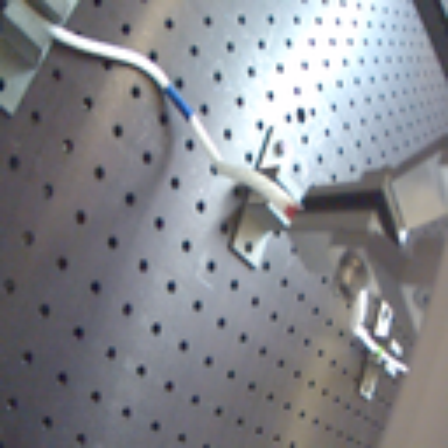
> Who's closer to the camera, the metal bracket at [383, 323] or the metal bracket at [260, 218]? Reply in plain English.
Looks like the metal bracket at [260, 218].
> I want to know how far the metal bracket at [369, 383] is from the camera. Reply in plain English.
I'd estimate 15.6 inches.
